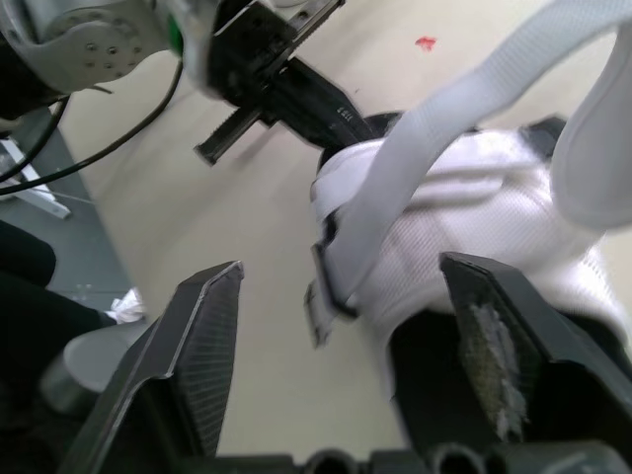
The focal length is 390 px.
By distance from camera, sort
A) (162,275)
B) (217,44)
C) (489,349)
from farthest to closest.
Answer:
(162,275) > (217,44) > (489,349)

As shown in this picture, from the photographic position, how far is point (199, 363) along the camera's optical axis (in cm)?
6.9

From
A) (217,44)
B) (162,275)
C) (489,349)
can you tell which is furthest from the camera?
(162,275)

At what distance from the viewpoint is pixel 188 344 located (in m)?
0.065

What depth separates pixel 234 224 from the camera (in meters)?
0.237

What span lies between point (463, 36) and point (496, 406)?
22.6cm

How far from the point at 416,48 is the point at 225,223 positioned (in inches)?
6.32

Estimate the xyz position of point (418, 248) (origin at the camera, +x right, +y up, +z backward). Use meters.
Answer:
(0.032, -0.003, -0.127)

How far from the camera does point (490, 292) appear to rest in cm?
7.6

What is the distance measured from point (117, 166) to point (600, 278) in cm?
31.1

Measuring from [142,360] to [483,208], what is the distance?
11.2cm

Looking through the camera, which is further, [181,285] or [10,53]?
[10,53]

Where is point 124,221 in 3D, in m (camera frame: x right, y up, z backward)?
(-0.137, 0.013, -0.270)

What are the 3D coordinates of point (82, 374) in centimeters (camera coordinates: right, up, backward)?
(-22.9, -13.0, -36.8)

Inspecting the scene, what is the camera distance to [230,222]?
23.8cm

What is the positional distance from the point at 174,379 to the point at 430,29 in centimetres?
25.6

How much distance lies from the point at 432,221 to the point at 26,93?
0.252 metres

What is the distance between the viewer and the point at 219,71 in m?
0.196

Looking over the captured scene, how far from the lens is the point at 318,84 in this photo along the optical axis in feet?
0.650

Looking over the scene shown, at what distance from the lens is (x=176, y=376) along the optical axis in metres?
0.061

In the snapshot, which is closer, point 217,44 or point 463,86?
point 463,86

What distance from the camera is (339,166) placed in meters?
0.167

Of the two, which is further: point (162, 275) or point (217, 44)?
point (162, 275)
